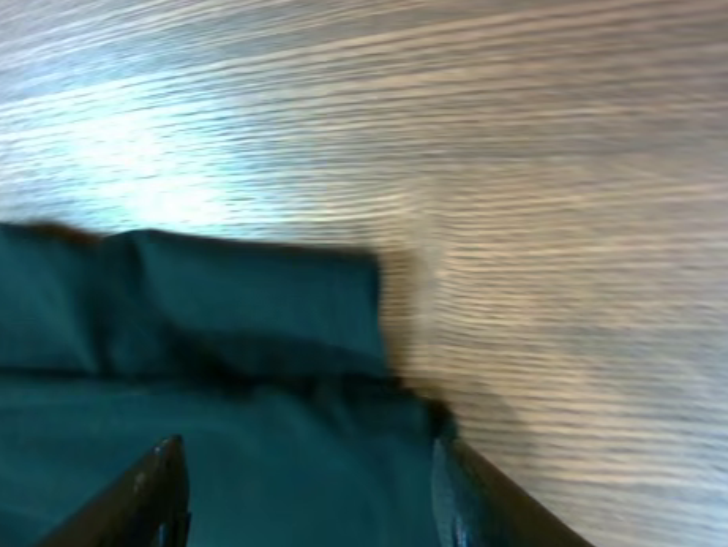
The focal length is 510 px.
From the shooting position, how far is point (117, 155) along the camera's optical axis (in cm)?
19.5

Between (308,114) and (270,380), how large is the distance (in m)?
0.097

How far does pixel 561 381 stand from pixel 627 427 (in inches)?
0.91

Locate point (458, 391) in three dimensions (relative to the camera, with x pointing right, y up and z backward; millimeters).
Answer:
(31, -39, -175)

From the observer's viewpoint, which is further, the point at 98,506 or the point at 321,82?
the point at 321,82

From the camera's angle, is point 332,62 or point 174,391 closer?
point 332,62

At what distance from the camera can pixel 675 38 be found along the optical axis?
13.8 centimetres

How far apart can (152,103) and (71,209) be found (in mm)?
62

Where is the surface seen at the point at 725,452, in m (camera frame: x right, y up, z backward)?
(0.104, -0.052, -0.155)

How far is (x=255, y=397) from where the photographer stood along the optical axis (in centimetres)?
18.9

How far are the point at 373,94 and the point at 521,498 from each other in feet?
0.419

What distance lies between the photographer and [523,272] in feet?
0.528

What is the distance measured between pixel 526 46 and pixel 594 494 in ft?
0.455

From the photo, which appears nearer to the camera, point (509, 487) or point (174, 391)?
point (509, 487)

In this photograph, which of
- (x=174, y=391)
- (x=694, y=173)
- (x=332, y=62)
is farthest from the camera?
(x=174, y=391)

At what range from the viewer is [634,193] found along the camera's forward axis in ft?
0.486

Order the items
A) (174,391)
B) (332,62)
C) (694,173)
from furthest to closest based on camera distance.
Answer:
(174,391) > (332,62) > (694,173)

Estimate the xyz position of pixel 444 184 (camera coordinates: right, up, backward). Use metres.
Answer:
(0.025, 0.028, -0.162)

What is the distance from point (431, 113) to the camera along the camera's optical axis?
6.25 inches

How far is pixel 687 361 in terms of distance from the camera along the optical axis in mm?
153

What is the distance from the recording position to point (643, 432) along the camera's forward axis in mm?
161

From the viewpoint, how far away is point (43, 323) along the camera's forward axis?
0.214 meters
